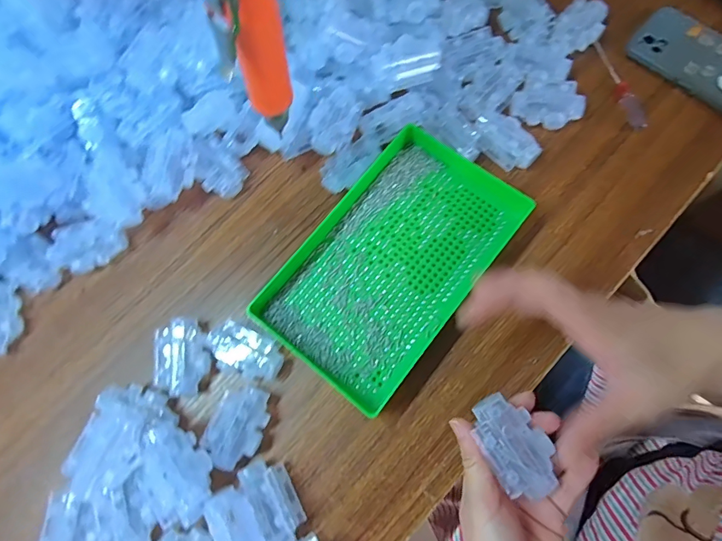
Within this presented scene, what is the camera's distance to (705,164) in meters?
0.436

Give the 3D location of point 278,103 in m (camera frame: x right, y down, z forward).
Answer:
(-0.065, -0.132, 0.340)

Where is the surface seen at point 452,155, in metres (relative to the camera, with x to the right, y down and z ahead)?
(0.089, -0.112, 0.419)

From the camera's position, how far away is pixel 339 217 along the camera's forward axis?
431mm

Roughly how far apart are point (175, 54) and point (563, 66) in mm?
393

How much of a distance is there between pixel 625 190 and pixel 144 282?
496mm

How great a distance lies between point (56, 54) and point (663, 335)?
549 millimetres

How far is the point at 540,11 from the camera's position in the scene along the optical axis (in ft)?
1.537

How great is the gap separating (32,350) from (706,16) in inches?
32.06

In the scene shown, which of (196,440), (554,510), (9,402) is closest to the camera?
(554,510)

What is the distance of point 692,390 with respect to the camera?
241 millimetres

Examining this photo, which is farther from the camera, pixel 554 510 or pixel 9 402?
pixel 9 402

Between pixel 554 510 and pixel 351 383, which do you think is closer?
pixel 554 510

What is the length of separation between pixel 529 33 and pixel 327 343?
0.397 meters

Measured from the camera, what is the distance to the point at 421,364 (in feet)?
1.306

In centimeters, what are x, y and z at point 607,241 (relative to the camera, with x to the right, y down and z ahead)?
(24.2, -2.8, 42.4)

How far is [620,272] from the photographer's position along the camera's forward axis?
16.13 inches

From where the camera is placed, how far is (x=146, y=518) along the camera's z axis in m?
0.357

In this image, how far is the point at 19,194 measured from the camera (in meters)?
0.398

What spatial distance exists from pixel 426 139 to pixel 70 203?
355 millimetres

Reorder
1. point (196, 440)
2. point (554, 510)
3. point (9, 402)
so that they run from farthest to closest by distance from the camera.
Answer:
1. point (9, 402)
2. point (196, 440)
3. point (554, 510)

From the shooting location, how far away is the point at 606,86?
1.494 feet
